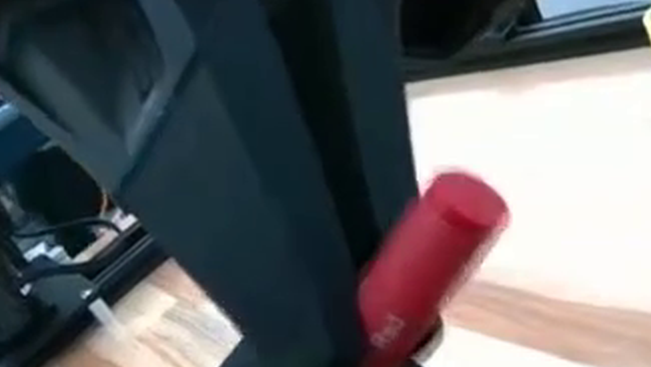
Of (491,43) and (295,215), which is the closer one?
(295,215)

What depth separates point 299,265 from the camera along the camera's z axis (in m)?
0.072

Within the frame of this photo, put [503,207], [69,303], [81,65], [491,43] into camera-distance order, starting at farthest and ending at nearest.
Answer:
1. [491,43]
2. [69,303]
3. [81,65]
4. [503,207]

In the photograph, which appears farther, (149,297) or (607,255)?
(149,297)

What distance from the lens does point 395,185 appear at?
0.080 metres

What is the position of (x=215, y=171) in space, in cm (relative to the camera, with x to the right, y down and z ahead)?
(-1.3, -0.1, 7.6)

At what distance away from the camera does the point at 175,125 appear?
78 millimetres

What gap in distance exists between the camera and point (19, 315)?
43.9cm

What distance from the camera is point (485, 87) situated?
18.70 inches

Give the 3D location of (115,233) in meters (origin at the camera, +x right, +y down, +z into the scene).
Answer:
(-0.185, 0.044, 0.554)

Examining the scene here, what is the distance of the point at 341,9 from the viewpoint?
0.083 m

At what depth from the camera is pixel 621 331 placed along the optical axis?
9.13 inches

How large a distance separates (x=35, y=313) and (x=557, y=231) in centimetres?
35.4

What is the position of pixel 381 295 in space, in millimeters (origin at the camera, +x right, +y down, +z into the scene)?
(6, 12, 72)

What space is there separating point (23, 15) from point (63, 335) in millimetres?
399

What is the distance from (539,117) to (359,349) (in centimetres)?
34.8

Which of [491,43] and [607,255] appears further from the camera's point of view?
[491,43]

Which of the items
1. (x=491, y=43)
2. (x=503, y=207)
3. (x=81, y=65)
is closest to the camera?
(x=503, y=207)

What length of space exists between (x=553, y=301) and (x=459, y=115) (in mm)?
218

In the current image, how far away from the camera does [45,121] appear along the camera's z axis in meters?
0.096

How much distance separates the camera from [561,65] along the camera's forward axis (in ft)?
1.460
